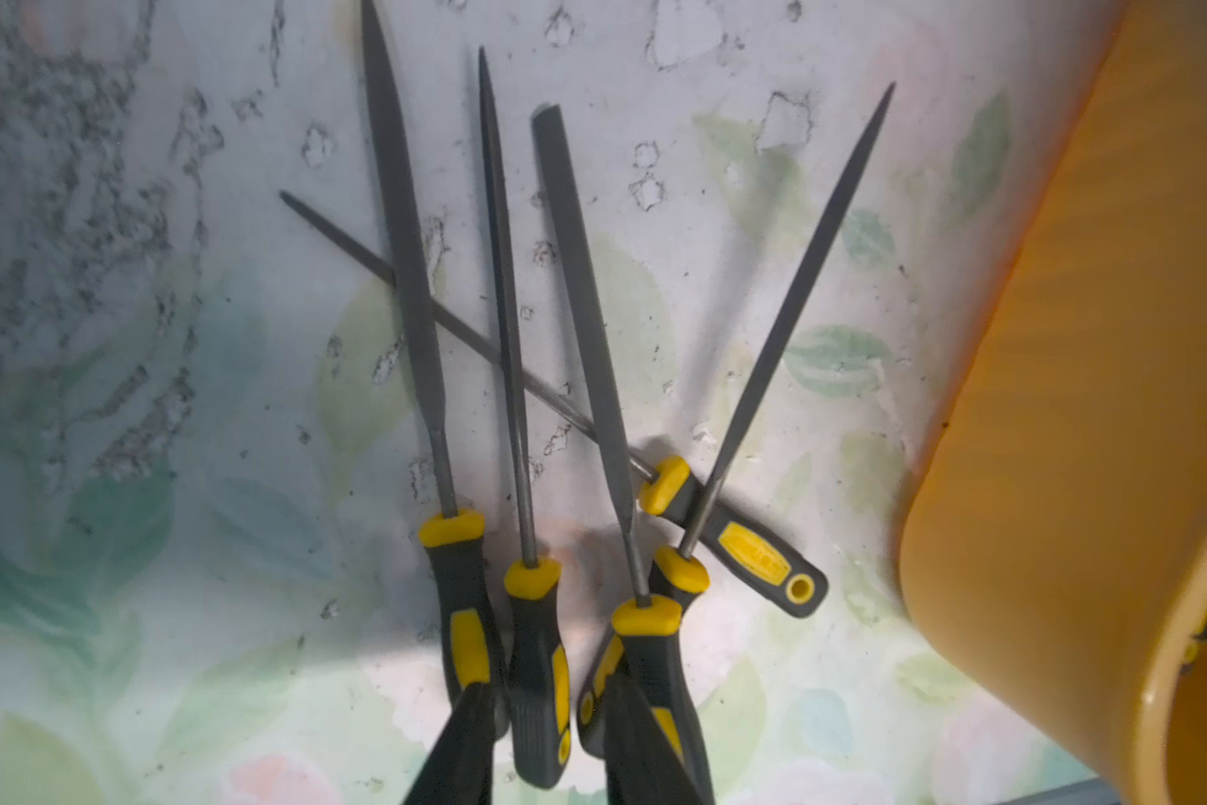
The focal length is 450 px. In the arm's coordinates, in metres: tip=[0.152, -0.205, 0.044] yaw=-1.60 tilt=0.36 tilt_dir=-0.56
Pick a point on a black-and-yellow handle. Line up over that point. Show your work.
Black-and-yellow handle: pixel (538, 661)
Where the gripper would land: (536, 616)
Error right in the picture ≈ 0.000 m
Error up in the picture ≈ -0.011 m
Picture right, in the arm's axes = (cos(yaw), sin(yaw)) = (cos(-1.60), sin(-1.60)) = (-0.029, -1.000)
Picture up, in the arm's axes = (-sin(yaw), cos(yaw)) = (1.000, -0.029)
Move = error right · picture right + error up · picture up = 0.000 · (-0.029, -1.000) + (-0.011) · (1.000, -0.029) = (-0.011, 0.000) m
Target = tip + move = (0.152, -0.205) + (-0.011, 0.000) = (0.141, -0.205) m
Distance to move = √((-0.011)² + 0.000²) = 0.011 m
Already lined up (within 0.02 m)? 0.011 < 0.02, so yes
